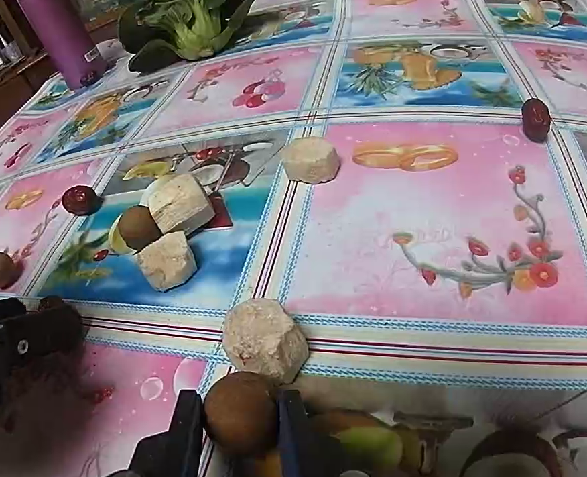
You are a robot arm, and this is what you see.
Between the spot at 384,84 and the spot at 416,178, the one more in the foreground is the spot at 416,178.
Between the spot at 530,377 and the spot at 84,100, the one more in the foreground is the spot at 530,377.
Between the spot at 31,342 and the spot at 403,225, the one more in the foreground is the spot at 31,342.
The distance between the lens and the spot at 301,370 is 13.4 cm.
